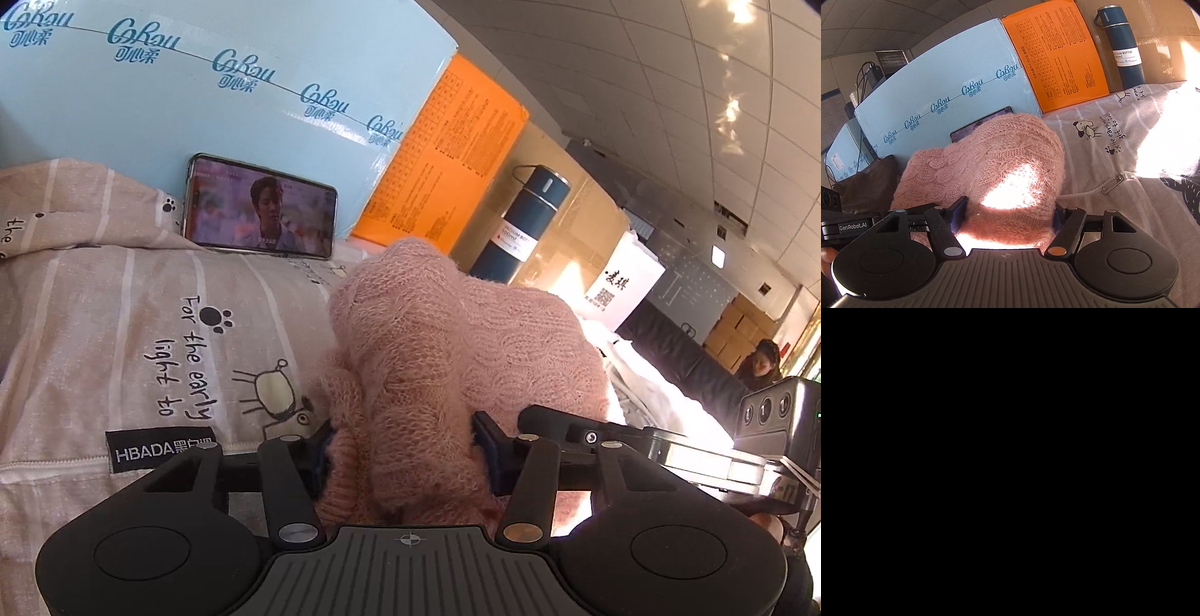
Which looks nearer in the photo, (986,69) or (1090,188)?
(1090,188)

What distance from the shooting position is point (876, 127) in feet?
1.231

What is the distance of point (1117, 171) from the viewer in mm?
153

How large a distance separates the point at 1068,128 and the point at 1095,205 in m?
0.146

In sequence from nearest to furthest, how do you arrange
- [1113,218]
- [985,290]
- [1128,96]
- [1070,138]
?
[985,290]
[1113,218]
[1070,138]
[1128,96]

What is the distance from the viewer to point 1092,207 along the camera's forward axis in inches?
5.57

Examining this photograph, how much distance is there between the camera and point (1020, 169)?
0.332ft

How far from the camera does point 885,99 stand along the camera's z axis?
0.349 m

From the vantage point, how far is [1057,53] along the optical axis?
0.353 metres

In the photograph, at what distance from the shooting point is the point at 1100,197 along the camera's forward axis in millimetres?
145

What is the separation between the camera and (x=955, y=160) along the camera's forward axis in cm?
17.4

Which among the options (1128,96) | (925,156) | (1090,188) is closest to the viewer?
(1090,188)

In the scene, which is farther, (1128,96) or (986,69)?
(986,69)

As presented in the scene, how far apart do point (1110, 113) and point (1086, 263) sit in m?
0.252

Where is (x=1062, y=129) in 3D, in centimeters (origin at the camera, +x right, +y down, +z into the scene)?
(9.2, -4.5, 26.8)

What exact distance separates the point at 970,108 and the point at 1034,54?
203 mm

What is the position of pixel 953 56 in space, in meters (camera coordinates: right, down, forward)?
(-0.110, -0.219, 0.327)

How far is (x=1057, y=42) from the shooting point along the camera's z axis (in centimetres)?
33.8

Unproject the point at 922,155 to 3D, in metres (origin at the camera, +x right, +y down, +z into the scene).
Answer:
(-0.098, -0.003, 0.196)

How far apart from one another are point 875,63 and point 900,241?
3687 millimetres

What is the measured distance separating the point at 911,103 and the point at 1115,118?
1.353 ft

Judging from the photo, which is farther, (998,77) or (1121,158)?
(998,77)

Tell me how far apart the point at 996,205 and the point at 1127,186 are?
12.1 cm
